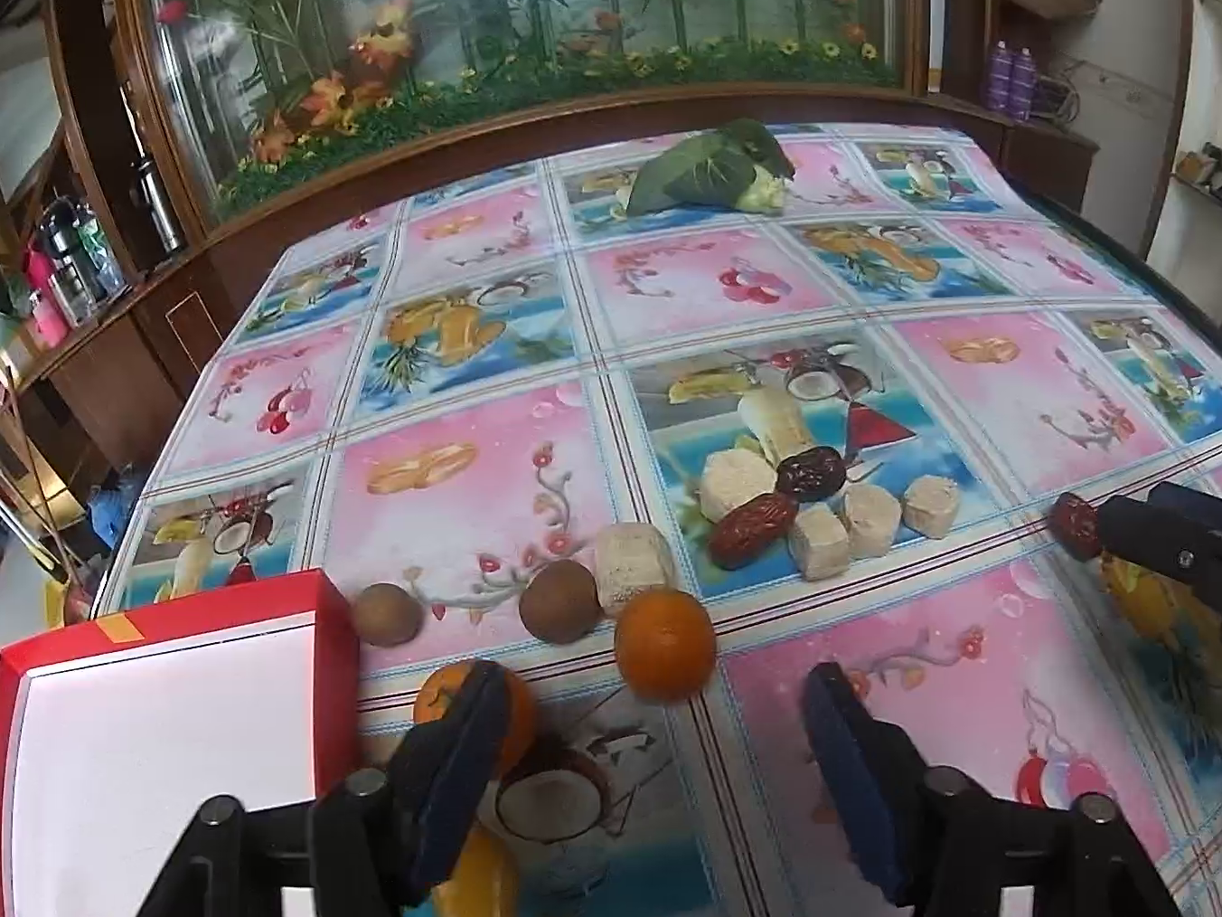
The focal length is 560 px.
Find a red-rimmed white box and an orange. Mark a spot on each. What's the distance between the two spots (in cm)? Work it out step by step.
Red-rimmed white box: at (244, 705), depth ≈ 15.6 cm
Orange: at (665, 648), depth ≈ 14.1 cm
Offset across the image ≈ 15.8 cm
Depth offset = 15.6 - 14.1 = 1.5 cm
Distance = √(offset across the image² + depth offset²) = √(15.8² + 1.5²) = 15.9 cm
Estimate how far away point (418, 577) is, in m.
0.195
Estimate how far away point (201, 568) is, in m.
0.206
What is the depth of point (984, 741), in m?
0.138
